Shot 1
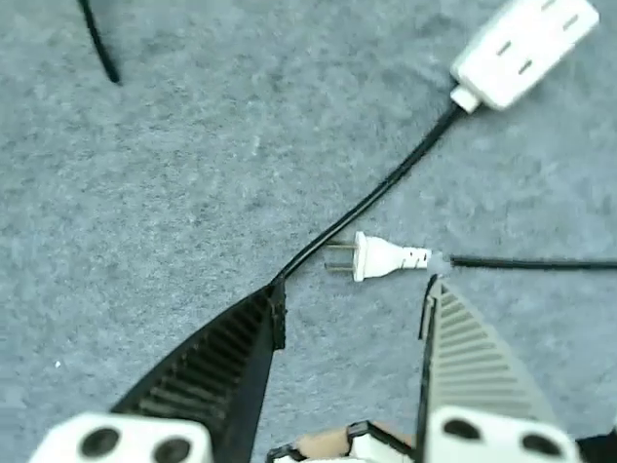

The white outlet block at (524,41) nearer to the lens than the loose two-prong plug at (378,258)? Yes
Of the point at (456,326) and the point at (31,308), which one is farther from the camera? The point at (31,308) is further.
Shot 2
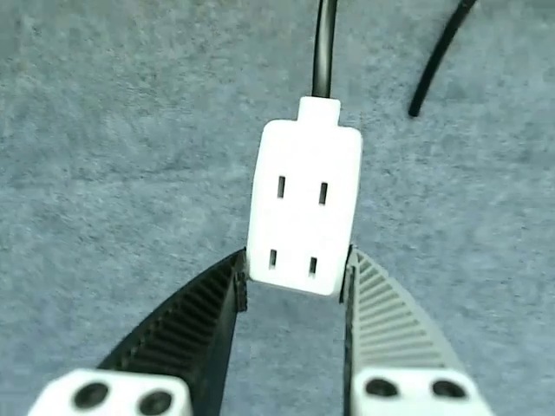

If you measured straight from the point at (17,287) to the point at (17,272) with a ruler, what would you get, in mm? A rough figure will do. Somewhere around 10 mm.
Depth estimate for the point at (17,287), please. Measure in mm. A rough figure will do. 230 mm or so.
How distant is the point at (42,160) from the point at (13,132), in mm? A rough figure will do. Close to 20 mm.
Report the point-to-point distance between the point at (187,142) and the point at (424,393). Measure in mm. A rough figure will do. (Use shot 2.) Approximately 159 mm.
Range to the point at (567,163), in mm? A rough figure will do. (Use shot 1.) Around 206 mm.
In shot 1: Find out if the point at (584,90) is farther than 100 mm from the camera Yes
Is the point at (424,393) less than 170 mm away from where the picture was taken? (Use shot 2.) Yes
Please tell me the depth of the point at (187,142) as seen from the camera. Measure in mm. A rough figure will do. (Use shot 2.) 197 mm.
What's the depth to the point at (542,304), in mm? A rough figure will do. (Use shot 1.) It's 235 mm away.
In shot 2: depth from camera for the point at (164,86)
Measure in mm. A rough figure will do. Maybe 189 mm.
